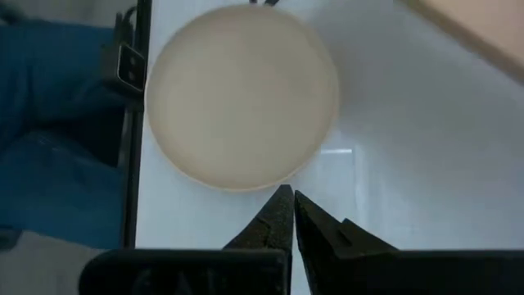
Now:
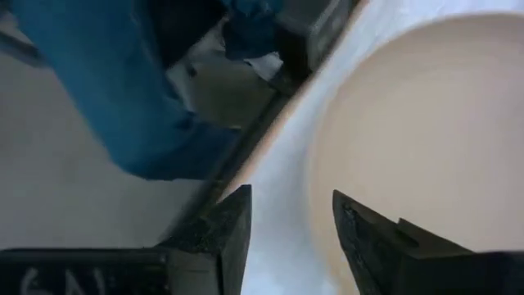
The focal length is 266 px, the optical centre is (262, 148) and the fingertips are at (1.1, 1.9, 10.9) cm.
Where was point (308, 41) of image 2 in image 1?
[120, 78]
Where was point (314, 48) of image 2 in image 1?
[129, 79]
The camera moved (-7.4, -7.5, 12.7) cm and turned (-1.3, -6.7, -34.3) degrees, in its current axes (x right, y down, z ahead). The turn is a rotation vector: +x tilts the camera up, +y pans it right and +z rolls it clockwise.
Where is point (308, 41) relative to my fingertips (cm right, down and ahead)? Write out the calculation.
Same point in image 1: (120, 78)
Lens distortion: small
Corrected for the turn = (120, 78) rotated by (1.3, 6.7, 34.3) degrees = (217, 18)
Parallax in x = 217 - 308 = -91 px
Pixels from centre = 217 - 262 = -45 px
Depth = (focal length · move right - pixels from centre · move ahead) / parallax = (266 · (-7.4) - (-45) · 12.7) / (-91) = (-1968.4 - (-571.5)) / (-91) = -1396.9 / (-91) = 15.4 cm
Right of the camera = (x - centre x) · depth / focal length = (308 - 262) · 15.4 / 266 = 2.7 cm
Down from the camera = (y - centre y) · depth / focal length = (41 - 148) · 15.4 / 266 = -6.2 cm
Offset = (right, down, depth) - fingertips = (2.7, -6.2, 15.4) - (1.1, 1.9, 10.9) = (1.6, -8.1, 4.5) cm
Is that point where the fingertips would close? no
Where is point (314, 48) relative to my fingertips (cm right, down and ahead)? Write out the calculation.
Same point in image 1: (129, 79)
Lens distortion: small
Corrected for the turn = (129, 79) rotated by (1.3, 6.7, 34.3) degrees = (224, 23)
Parallax in x = 224 - 314 = -90 px
Pixels from centre = 224 - 262 = -38 px
Depth = (focal length · move right - pixels from centre · move ahead) / parallax = (266 · (-7.4) - (-38) · 12.7) / (-90) = (-1968.4 - (-482.6)) / (-90) = -1485.8 / (-90) = 16.5 cm
Right of the camera = (x - centre x) · depth / focal length = (314 - 262) · 16.5 / 266 = 3.2 cm
Down from the camera = (y - centre y) · depth / focal length = (48 - 148) · 16.5 / 266 = -6.2 cm
Offset = (right, down, depth) - fingertips = (3.2, -6.2, 16.5) - (1.1, 1.9, 10.9) = (2.1, -8.1, 5.6) cm
Is that point where the fingertips would close? no
